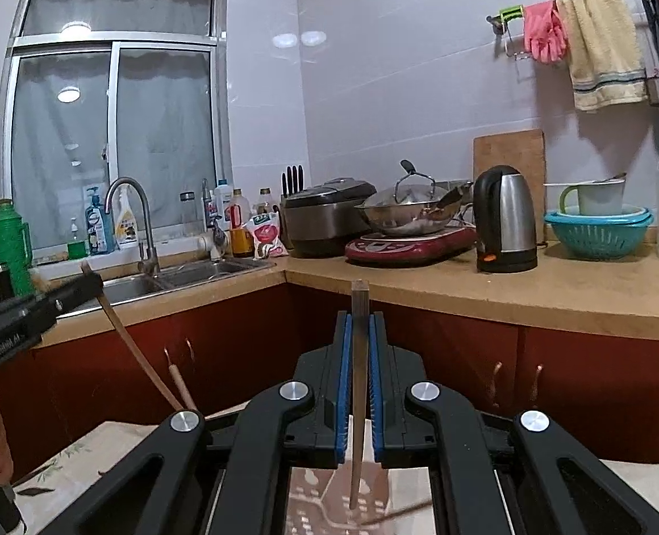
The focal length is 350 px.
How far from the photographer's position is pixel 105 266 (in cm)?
119.1

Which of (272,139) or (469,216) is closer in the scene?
(469,216)

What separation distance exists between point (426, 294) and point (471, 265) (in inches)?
8.30

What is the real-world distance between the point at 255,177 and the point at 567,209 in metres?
1.315

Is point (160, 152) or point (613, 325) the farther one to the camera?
point (160, 152)

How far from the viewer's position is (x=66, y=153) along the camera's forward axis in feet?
3.812

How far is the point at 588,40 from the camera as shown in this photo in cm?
58.7

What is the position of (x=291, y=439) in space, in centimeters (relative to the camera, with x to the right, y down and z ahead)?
(-0.9, 4.0, 7.3)

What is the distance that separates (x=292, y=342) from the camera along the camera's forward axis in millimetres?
1110

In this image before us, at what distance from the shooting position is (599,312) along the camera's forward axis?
1.340 ft

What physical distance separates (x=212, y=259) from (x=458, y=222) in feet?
3.154

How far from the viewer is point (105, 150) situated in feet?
4.119

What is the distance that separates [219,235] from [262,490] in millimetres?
1388

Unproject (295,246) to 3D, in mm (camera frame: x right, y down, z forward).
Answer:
(-119, -73, 1208)

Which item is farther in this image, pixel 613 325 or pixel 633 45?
pixel 633 45

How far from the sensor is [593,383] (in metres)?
0.440

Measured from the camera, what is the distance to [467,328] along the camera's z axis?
61.2 cm
